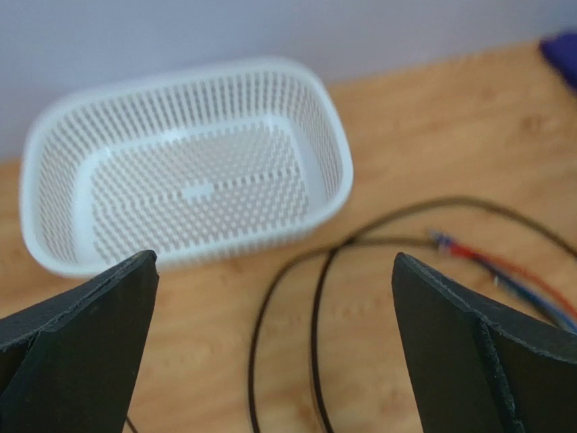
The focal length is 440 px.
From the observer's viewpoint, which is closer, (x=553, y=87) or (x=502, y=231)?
(x=502, y=231)

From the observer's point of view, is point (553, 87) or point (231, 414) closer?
point (231, 414)

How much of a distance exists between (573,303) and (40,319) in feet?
1.90

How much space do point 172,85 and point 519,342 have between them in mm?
530

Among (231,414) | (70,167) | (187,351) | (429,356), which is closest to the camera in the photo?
(429,356)

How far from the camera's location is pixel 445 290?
0.362 feet

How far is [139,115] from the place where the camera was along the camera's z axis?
56.5 cm

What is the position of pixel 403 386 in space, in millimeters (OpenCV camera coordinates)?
(122, 181, 469)

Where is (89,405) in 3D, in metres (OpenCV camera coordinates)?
(-0.044, 0.042, 0.096)

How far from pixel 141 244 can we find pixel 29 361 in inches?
19.18

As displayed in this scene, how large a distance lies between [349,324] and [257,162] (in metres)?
0.24

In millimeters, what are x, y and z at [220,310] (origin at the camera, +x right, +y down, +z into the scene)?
(-79, 109, 509)

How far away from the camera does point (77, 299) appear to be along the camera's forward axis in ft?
0.32

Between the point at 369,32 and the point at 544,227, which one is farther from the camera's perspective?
the point at 369,32

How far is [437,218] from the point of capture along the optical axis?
1.862ft

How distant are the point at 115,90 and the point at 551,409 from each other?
0.56 metres

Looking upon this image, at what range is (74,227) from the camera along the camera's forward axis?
21.12 inches

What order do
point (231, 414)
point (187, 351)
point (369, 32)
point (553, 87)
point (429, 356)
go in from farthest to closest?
1. point (553, 87)
2. point (369, 32)
3. point (187, 351)
4. point (231, 414)
5. point (429, 356)

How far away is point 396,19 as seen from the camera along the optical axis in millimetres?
598

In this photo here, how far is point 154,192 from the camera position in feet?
1.89

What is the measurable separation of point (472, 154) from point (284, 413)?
0.42 metres

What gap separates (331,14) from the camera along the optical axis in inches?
22.15

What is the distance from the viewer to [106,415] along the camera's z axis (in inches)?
4.15
